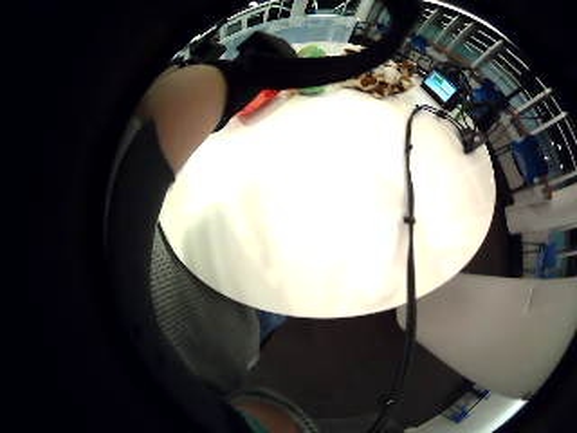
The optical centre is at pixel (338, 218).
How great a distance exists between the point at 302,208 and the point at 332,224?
45 mm

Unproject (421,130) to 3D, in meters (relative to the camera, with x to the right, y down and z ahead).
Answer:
(0.180, -0.191, 0.252)

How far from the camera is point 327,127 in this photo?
0.230 metres

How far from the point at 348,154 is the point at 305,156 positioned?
0.222 ft

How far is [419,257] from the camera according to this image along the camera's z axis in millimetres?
179

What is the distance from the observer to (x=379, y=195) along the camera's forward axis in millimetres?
201

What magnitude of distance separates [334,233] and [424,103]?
1.439ft

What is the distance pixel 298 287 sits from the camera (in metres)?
0.160

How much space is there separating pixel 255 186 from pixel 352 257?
172 mm

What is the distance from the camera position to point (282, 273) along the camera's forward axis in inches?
6.44

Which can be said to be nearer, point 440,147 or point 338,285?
point 338,285

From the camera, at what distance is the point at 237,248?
168 mm

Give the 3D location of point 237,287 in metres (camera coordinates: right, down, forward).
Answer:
(-0.136, 0.093, 0.153)

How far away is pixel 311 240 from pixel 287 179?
9.6 cm

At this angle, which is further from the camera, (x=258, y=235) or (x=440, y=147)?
(x=440, y=147)

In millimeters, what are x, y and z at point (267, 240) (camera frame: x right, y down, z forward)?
(-90, 29, 174)

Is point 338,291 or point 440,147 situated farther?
point 440,147

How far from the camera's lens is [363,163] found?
0.708 feet

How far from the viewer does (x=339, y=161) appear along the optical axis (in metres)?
0.214

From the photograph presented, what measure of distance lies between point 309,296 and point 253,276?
7.7cm

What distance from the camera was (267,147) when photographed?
215mm
